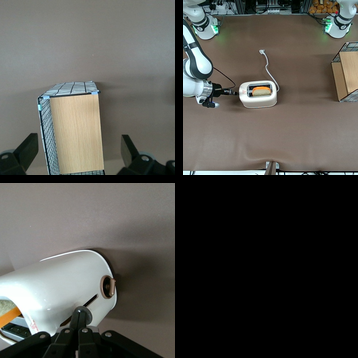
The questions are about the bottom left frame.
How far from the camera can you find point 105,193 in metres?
0.227

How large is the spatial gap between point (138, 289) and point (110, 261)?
70 mm

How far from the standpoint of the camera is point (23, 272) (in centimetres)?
19.6

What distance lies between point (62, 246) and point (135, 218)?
0.171 m

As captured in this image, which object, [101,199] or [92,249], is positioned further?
[92,249]

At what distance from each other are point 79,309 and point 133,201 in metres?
0.173

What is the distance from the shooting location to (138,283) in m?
0.246

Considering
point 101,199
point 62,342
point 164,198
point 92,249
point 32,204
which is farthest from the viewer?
point 32,204

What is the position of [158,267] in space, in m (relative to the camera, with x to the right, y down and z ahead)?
(0.111, -0.004, 0.218)

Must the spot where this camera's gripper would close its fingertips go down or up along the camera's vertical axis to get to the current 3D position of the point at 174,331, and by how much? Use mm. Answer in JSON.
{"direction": "down", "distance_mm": 52}

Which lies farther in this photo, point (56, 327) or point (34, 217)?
point (34, 217)

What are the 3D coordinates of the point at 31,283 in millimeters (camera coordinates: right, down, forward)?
(-65, 15, 164)

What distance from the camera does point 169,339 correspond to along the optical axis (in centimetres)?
24.7

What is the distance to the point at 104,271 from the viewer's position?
0.788 feet

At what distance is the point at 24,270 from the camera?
202 millimetres

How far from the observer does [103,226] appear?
248mm

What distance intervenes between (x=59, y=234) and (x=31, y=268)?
13.4cm

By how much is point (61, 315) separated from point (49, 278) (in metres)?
0.048

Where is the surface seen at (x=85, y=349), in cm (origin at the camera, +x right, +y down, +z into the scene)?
(-0.1, 4.6, 8.2)

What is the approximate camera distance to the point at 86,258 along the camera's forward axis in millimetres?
236

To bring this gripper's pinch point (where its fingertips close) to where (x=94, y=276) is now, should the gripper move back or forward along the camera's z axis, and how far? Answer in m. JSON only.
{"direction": "forward", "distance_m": 0.064}

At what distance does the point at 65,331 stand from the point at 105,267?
5.93 inches

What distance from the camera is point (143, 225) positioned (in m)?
0.210

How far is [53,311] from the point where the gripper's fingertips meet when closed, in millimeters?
32

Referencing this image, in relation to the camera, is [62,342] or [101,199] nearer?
[62,342]

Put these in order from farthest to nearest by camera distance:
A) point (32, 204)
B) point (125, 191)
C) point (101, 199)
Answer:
point (32, 204) → point (101, 199) → point (125, 191)

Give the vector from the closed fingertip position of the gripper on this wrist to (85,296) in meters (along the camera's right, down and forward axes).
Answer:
(0.004, -0.018, 0.038)
